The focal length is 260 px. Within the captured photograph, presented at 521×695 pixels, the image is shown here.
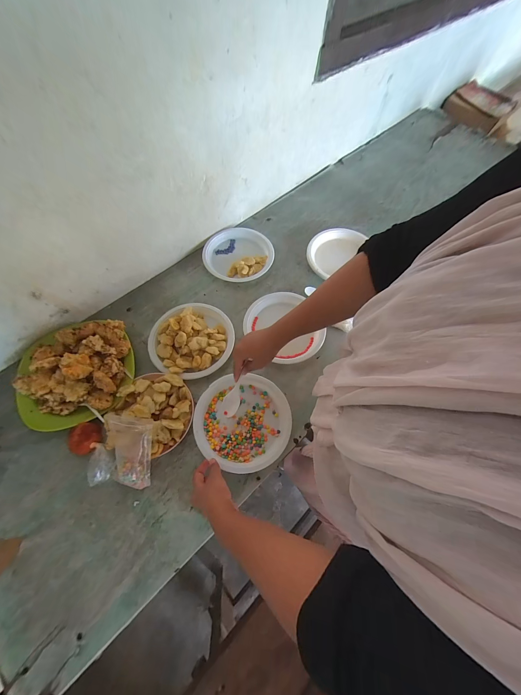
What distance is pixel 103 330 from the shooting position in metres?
0.582

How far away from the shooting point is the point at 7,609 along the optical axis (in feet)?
1.409

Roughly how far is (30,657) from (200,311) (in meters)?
0.674

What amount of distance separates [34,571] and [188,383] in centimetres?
41.4

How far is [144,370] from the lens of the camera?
1.969ft

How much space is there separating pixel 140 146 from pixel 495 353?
61.8cm

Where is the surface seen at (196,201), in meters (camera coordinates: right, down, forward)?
(-0.165, -0.373, 0.653)

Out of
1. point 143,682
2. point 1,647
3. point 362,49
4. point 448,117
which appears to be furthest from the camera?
point 448,117

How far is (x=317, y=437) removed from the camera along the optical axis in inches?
14.13

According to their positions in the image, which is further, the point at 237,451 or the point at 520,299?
the point at 237,451

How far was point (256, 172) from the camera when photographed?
0.717 meters

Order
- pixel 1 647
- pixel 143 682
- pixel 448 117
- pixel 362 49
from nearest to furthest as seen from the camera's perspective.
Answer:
pixel 1 647
pixel 362 49
pixel 143 682
pixel 448 117

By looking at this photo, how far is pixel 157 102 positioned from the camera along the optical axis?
1.479 ft

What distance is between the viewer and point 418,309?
0.201 m

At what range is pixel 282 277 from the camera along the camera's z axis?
0.747 meters

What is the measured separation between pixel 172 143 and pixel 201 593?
1.451m

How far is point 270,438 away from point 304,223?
67.1cm

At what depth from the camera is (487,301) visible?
0.166m

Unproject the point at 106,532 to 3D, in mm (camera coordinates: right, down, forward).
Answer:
(-288, 344, 476)

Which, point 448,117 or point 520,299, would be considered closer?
point 520,299

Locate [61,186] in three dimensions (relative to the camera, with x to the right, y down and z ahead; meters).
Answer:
(-0.345, -0.279, 0.444)

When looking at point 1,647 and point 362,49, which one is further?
point 362,49

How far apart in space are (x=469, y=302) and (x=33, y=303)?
0.743m
